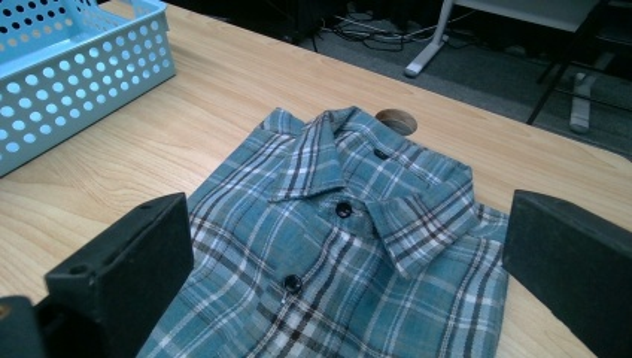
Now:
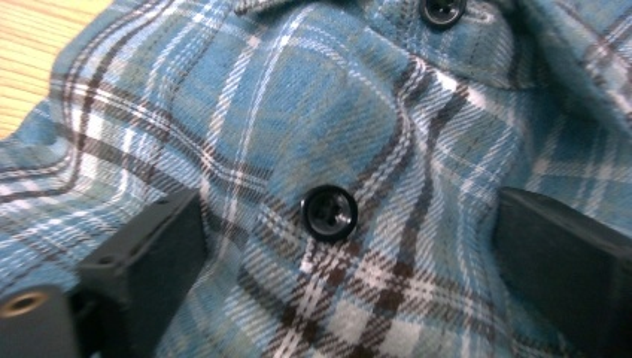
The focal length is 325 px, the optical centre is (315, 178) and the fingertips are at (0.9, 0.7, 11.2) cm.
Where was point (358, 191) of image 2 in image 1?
[303, 278]
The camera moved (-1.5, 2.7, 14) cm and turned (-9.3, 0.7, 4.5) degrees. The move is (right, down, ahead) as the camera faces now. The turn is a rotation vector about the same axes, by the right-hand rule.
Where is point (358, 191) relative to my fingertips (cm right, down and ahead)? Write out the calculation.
In image 1: (303, 278)
Lens distortion: small
Without the rotation = (303, 278) rotated by (9.3, -0.7, -4.5) degrees = (305, 223)
Shift in x = 305 - 358 = -53 px
Pixels from centre = 305 - 315 = -10 px
Depth = (focal length × move right - pixels from centre × move ahead) / shift = (325 × (-1.5) - (-10) × 14) / (-53) = (-487.5 - (-140)) / (-53) = -347.5 / (-53) = 6.6 cm
Right of the camera = (x - centre x) × depth / focal length = (358 - 315) × 6.6 / 325 = 0.9 cm
Down from the camera = (y - centre y) × depth / focal length = (191 - 178) × 6.6 / 325 = 0.3 cm
Offset = (right, down, depth) - fingertips = (0.9, 0.3, 6.6) - (0.9, 0.7, 11.2) = (0.0, -0.4, -4.6) cm
Between the fingers? no
